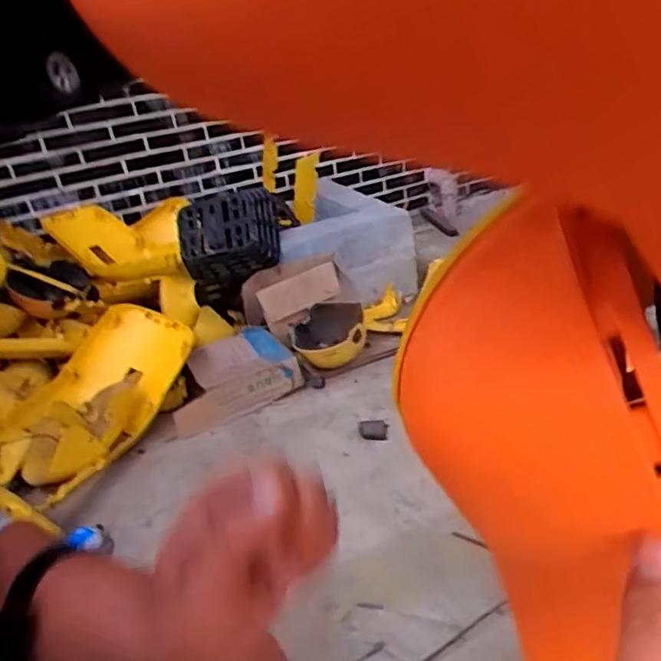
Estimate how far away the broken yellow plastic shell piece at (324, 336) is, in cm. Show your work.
Endpoints: (290, 335), (366, 335)
Physical size ~ 24.1 cm
Apparent size = 366 - 290 = 76 px
Focal length ~ 570 px
Depth = focal length * physical size / apparent size = 570 * 24.1 / 76 = 180.8 cm
